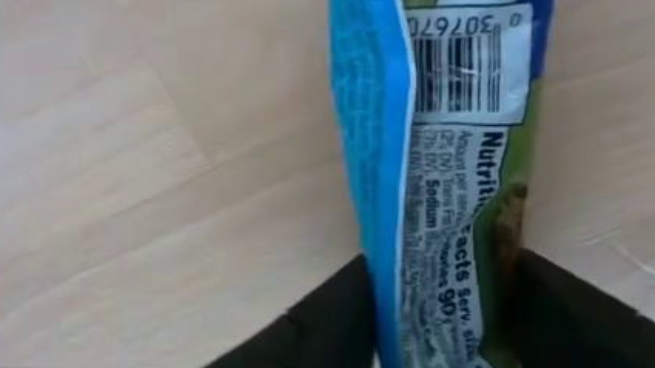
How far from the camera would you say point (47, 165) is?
11.4 cm

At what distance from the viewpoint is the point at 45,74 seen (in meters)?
0.108

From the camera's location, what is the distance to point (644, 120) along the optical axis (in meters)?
0.095

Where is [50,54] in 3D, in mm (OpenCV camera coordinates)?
(-55, -26, 106)

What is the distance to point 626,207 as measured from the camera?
0.101 meters

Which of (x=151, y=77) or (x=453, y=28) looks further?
(x=151, y=77)

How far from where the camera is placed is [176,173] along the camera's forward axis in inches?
4.37

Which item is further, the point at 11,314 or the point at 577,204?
the point at 11,314

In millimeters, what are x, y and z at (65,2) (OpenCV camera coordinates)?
(-51, -35, 102)

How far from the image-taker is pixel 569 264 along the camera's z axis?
10.7 cm

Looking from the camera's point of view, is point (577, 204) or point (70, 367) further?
point (70, 367)

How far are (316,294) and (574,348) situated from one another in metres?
0.040

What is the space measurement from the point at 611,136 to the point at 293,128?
2.58 inches

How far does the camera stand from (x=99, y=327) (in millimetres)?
126

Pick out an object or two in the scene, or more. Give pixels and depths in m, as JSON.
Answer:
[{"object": "blue-and-silver Granola Bar", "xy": [460, 134], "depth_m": 0.078}]

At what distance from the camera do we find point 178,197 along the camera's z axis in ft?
0.369

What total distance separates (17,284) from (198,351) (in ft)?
0.146
